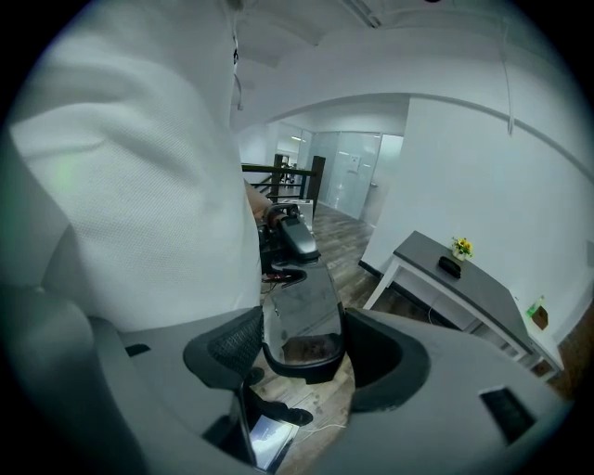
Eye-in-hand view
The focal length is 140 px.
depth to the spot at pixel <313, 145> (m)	4.07
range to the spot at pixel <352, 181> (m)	3.43
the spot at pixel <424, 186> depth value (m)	1.03
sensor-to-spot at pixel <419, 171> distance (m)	1.02
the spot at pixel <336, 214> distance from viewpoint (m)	3.54
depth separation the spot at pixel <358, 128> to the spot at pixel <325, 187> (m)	1.30
